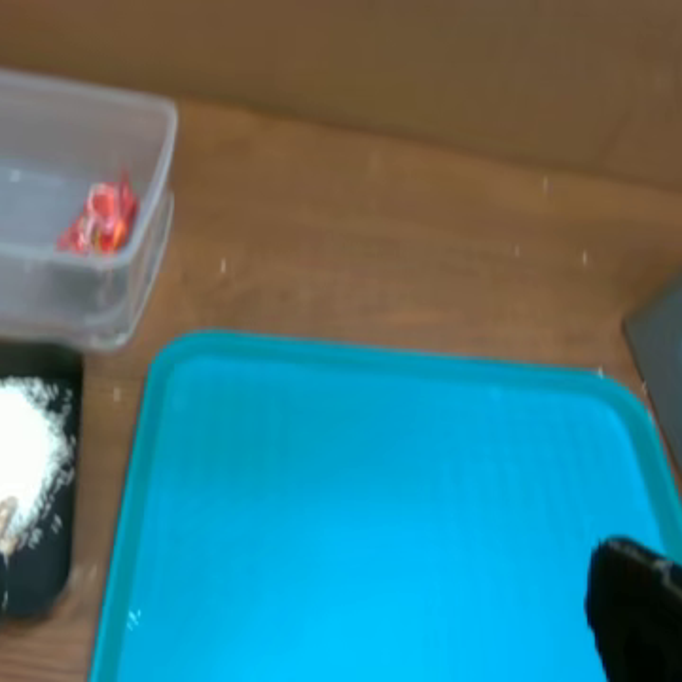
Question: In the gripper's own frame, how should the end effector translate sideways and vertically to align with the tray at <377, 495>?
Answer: Right by 58 mm, then down by 226 mm.

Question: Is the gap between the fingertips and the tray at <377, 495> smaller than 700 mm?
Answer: Yes.

